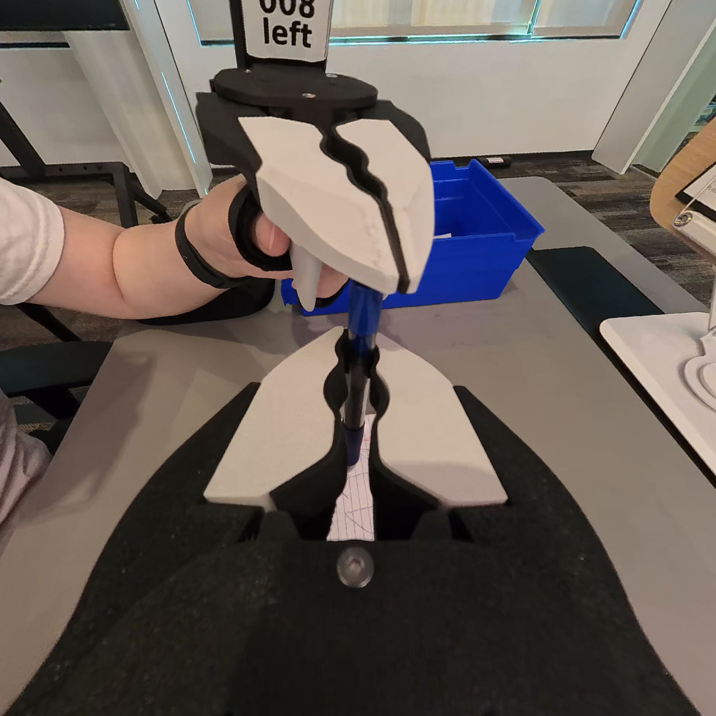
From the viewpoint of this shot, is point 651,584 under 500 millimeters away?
yes
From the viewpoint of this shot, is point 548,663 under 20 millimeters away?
no
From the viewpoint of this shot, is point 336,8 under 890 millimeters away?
no
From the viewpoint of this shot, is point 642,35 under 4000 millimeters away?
yes
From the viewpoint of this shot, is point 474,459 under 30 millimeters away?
no
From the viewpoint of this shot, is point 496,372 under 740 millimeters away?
yes
